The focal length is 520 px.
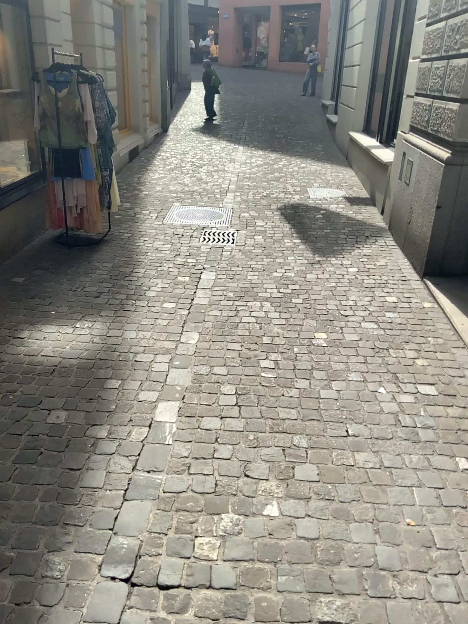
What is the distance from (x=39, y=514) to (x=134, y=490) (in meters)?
0.36

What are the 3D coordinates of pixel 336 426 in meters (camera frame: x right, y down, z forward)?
(0.50, 0.59, 2.52)

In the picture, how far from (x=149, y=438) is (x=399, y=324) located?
2058 millimetres

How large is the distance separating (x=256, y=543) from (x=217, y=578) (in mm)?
196

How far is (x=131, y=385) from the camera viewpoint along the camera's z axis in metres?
2.83

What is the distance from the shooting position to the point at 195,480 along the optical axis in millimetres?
2150

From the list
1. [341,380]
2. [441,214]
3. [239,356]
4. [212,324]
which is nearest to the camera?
[341,380]

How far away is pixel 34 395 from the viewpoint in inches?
106

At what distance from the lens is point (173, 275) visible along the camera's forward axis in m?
4.38

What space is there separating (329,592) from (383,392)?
1.34 meters

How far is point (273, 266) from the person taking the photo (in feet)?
15.5

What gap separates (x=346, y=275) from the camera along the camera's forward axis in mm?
4543

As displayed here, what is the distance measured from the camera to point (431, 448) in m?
2.38

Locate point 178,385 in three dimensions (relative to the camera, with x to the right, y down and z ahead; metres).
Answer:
(-0.30, 0.44, 2.84)

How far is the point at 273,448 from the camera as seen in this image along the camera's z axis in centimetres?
235

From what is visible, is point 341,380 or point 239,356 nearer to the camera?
point 341,380

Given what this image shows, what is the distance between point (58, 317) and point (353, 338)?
2.01m

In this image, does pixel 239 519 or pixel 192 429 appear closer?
pixel 239 519

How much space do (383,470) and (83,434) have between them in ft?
4.46

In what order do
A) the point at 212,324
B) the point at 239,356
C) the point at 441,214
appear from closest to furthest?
the point at 239,356
the point at 212,324
the point at 441,214

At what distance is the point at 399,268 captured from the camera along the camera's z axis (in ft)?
15.6

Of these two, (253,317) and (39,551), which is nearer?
(39,551)

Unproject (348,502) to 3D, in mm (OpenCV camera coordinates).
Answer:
(456, 777, 2041)
